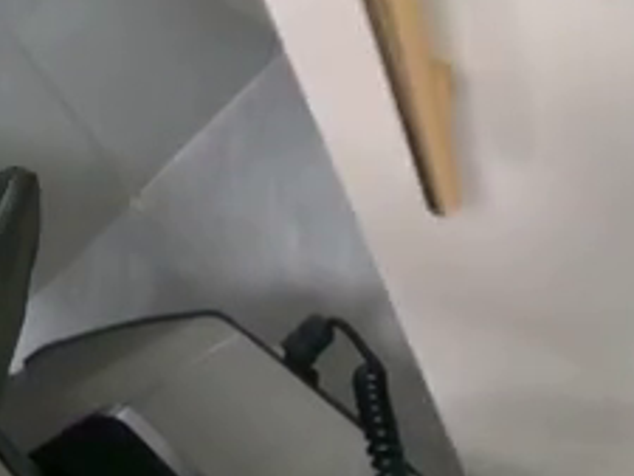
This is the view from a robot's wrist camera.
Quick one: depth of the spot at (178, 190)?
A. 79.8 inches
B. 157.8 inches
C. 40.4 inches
C
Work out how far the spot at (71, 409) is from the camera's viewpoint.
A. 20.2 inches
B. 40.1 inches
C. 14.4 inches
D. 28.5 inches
D
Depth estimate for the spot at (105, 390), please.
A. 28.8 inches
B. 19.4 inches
A
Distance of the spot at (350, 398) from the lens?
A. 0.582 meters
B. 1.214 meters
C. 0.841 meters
C
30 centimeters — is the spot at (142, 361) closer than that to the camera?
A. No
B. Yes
A
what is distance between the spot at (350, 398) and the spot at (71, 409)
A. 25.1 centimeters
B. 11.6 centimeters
A
